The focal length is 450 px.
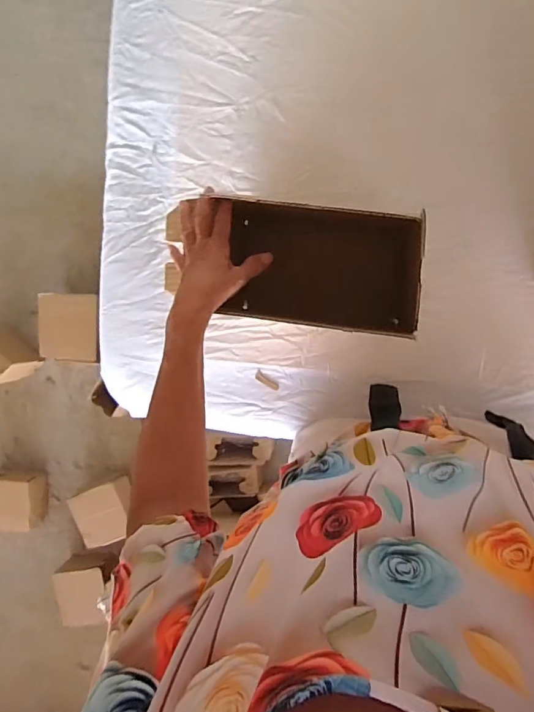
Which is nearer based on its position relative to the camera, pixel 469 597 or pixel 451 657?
pixel 451 657

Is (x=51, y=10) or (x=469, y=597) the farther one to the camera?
(x=51, y=10)

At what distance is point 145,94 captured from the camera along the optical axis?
0.69 m

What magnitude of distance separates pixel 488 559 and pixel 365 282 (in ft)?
1.54

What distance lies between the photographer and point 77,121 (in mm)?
1478

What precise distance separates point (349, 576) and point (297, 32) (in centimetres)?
70.5

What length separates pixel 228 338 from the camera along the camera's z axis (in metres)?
0.70

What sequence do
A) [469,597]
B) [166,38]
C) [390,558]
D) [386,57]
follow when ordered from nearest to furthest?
1. [469,597]
2. [390,558]
3. [386,57]
4. [166,38]

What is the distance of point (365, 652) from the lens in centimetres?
19.5

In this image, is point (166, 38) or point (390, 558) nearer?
point (390, 558)

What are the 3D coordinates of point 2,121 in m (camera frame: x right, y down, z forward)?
(-0.857, -0.760, 1.454)

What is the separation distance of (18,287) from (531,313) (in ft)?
4.76

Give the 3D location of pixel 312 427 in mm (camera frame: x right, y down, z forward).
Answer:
(67, 105, 658)

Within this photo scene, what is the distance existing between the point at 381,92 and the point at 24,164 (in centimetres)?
134.4

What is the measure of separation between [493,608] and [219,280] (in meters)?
0.35

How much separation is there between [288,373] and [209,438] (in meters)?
0.62

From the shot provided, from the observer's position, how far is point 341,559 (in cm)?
24.2

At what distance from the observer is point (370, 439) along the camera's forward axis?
0.36 m

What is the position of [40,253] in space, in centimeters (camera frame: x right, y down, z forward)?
(-72.5, -32.6, 143.6)

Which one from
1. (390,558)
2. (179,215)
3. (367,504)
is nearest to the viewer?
(390,558)

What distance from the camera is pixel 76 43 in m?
1.45

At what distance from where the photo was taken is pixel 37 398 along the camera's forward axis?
1.49 meters

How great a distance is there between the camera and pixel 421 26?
1.969 feet
